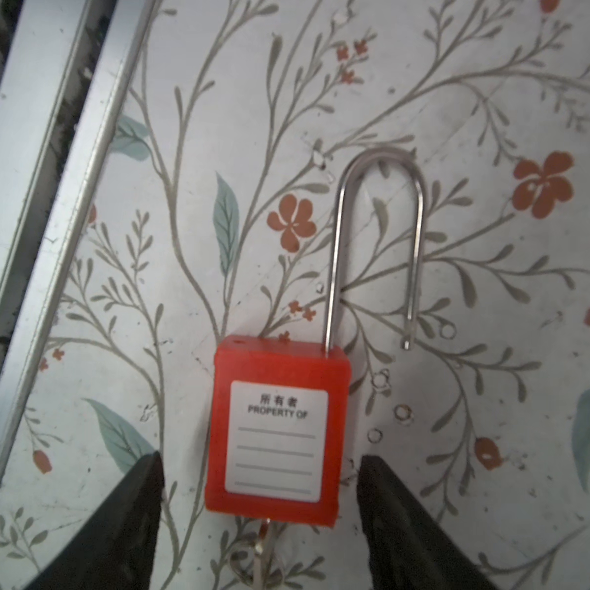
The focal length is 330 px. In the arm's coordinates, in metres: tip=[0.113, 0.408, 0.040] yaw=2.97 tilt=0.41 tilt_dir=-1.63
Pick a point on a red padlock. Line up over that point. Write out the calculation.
Red padlock: pixel (282, 384)
Going straight down, the gripper lands at: (257, 474)
Error right in the picture ≈ 0.007 m
Error up in the picture ≈ 0.026 m
Picture right, in the arm's axes = (cos(yaw), sin(yaw)) = (cos(2.97), sin(2.97)) = (-0.985, 0.171)
Picture up, in the arm's axes = (-sin(yaw), cos(yaw)) = (-0.171, -0.985)
Move = error right × picture right + error up × picture up = 0.007 × (-0.985, 0.171) + 0.026 × (-0.171, -0.985) = (-0.011, -0.024) m
Target = tip + move = (0.113, 0.408) + (-0.011, -0.024) = (0.102, 0.384) m
Distance to move = √((-0.011)² + (-0.024)²) = 0.026 m
Lined up before the move (within 0.02 m)? 0.026 ≥ 0.02, so no
